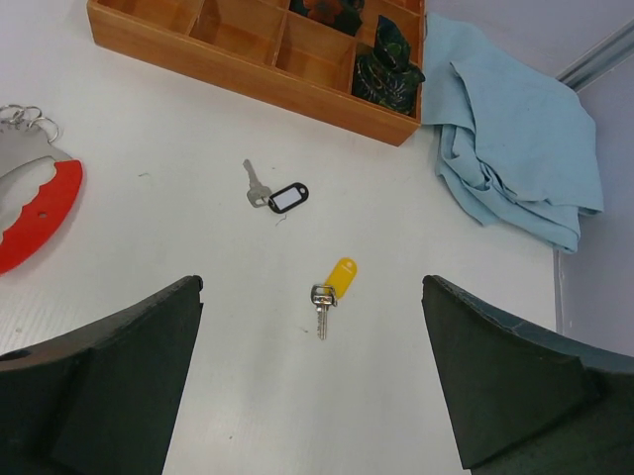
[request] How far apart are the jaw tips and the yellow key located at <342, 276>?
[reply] 24.4 cm.
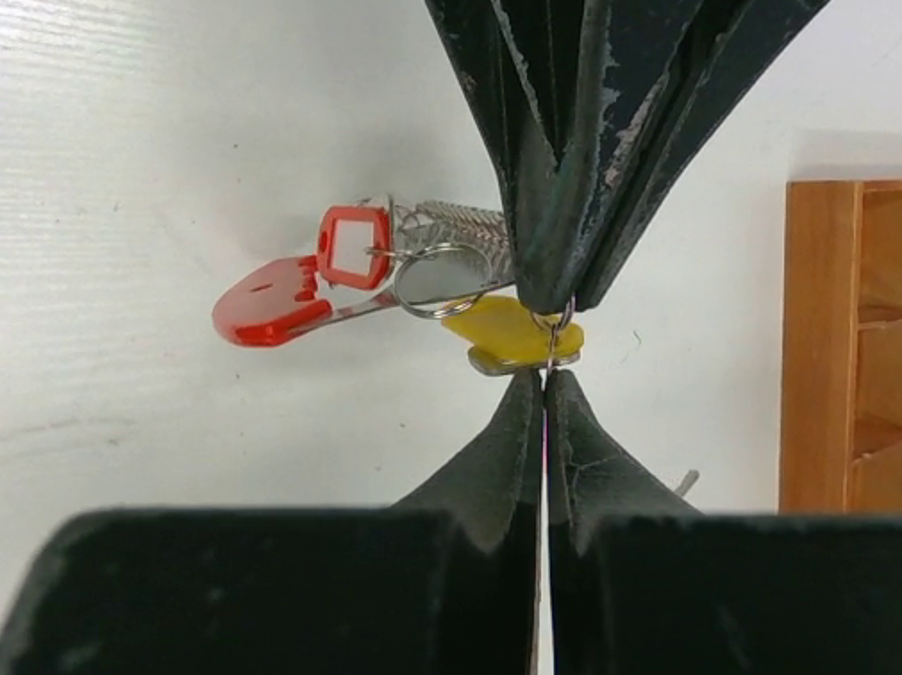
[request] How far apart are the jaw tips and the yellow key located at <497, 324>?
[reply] 1.7 cm.
